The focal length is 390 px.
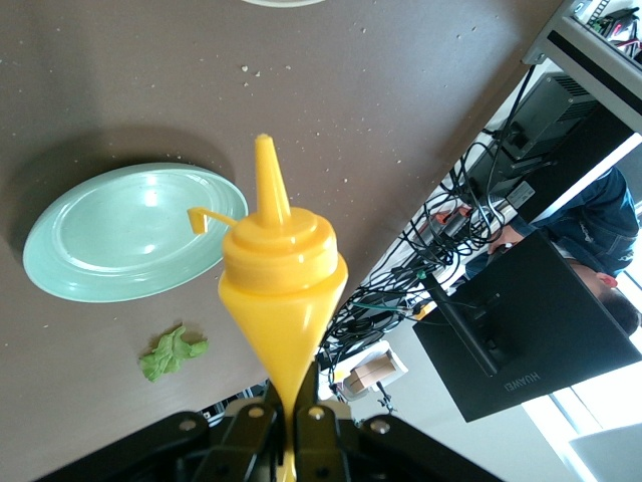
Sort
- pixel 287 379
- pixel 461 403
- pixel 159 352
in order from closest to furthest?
pixel 287 379 → pixel 159 352 → pixel 461 403

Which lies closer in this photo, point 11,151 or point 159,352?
point 11,151

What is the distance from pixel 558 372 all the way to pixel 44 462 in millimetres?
1139

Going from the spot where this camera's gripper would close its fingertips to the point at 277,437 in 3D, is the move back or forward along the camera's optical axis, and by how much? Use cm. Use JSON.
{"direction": "back", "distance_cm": 3.8}

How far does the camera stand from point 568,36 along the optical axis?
0.43 meters

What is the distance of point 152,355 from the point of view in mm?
647

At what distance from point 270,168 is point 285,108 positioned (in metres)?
0.25

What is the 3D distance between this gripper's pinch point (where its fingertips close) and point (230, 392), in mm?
1125

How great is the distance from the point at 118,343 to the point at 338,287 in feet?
1.80

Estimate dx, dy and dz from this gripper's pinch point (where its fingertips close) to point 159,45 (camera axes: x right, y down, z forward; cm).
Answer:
(-9.6, -18.9, 8.9)

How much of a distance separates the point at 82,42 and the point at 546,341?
96.8 centimetres

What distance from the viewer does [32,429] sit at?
0.66 meters

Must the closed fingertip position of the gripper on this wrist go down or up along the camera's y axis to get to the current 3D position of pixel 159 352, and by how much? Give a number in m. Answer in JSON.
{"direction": "down", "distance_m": 0.123}

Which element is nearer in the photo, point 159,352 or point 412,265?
point 159,352

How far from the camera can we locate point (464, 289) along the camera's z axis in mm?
1048

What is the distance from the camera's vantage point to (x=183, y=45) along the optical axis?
26.0 cm

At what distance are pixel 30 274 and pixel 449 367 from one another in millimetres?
1070

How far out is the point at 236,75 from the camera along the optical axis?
299 millimetres

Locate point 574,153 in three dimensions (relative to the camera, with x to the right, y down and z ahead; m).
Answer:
(0.398, -0.142, 0.610)

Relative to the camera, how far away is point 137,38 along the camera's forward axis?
0.24 meters

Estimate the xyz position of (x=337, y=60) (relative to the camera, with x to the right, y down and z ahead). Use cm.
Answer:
(1.2, -15.9, 33.7)

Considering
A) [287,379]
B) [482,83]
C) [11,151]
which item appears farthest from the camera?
[482,83]

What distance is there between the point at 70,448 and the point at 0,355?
1.819 feet

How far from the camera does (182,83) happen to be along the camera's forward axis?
281mm

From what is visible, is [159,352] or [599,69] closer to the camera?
[599,69]

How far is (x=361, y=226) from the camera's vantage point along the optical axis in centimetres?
65.6

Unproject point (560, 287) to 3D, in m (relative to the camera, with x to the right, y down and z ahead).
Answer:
(0.507, 0.097, 0.826)
